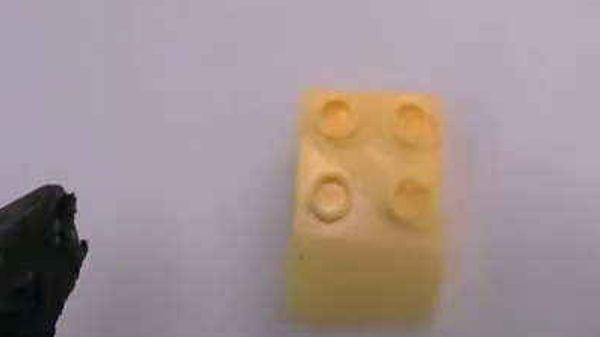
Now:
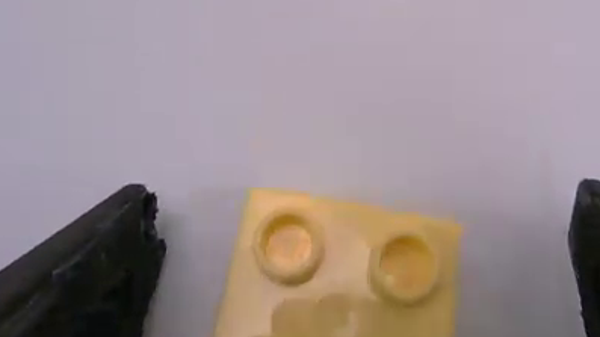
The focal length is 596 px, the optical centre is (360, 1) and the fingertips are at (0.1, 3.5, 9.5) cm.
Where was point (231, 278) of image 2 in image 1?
[302, 143]
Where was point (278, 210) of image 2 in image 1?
[326, 98]
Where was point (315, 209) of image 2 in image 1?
[348, 97]
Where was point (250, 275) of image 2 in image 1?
[314, 138]
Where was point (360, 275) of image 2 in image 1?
[383, 130]
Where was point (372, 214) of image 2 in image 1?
[385, 95]
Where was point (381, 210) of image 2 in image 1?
[391, 92]
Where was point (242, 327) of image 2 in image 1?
[314, 168]
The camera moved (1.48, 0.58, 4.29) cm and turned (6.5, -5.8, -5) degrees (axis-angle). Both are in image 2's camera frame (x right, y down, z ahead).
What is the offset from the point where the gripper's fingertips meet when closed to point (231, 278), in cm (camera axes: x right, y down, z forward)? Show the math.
Match in image 1: (302, 143)
Lens distortion: small
With the camera's turn undone = (302, 143) rotated by (-6.5, 5.8, 5) degrees = (346, 212)
Parallax in x = 346 − 231 = 115 px
Pixels from centre = 346 − 360 = -14 px
Depth = (focal length × move right − pixels from centre × move ahead) ÷ parallax = (596 × 1.48 − (-14) × 4.29) ÷ 115 = (882.08 − (-60.06)) ÷ 115 = 942.14 ÷ 115 = 8.2 cm
Right of the camera = (x − centre x) × depth ÷ focal length = (231 − 360) × 8.2 ÷ 596 = -1.8 cm
Down from the camera = (y − centre y) × depth ÷ focal length = (278 − 1) × 8.2 ÷ 596 = 3.8 cm
Offset = (right, down, depth) − fingertips = (-1.8, 3.8, 8.2) − (0.1, 3.5, 9.5) = (-1.9, 0.3, -1.3) cm
Between the fingers? yes
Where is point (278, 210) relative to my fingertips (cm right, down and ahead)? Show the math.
Match in image 1: (326, 98)
Lens distortion: small
With the camera's turn undone = (326, 98) rotated by (-6.5, 5.8, 5) degrees = (375, 168)
Parallax in x = 375 − 278 = 97 px
Pixels from centre = 375 − 360 = 15 px
Depth = (focal length × move right − pixels from centre × move ahead) ÷ parallax = (596 × 1.48 − 15 × 4.29) ÷ 97 = (882.08 − 64.35) ÷ 97 = 817.73 ÷ 97 = 8.4 cm
Right of the camera = (x − centre x) × depth ÷ focal length = (278 − 360) × 8.4 ÷ 596 = -1.2 cm
Down from the camera = (y − centre y) × depth ÷ focal length = (210 − 1) × 8.4 ÷ 596 = 2.9 cm
Offset = (right, down, depth) − fingertips = (-1.2, 2.9, 8.4) − (0.1, 3.5, 9.5) = (-1.3, -0.6, -1.1) cm
Between the fingers? yes
